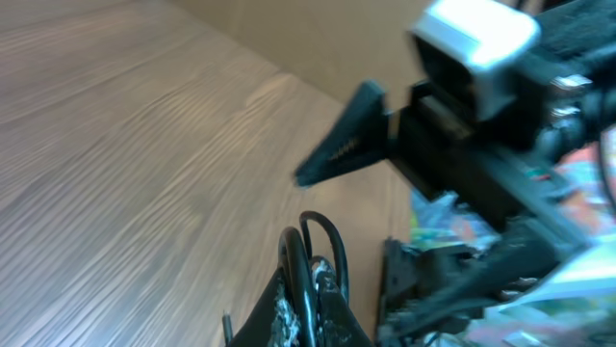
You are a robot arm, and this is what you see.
At what distance from the camera does point (470,295) appear? [centimetres] Format: JSON
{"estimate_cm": 14.1}

Estimate the camera's range to point (566,125). [centimetres] Format: JSON
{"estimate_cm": 17.1}

Estimate the distance from the camera to point (398,238). [centimetres] Format: JSON
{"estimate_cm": 60.6}

What's the front-to-back distance from point (336,290) to point (360,151), relative to the camera? [centimetres] Format: JSON
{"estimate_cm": 13.5}

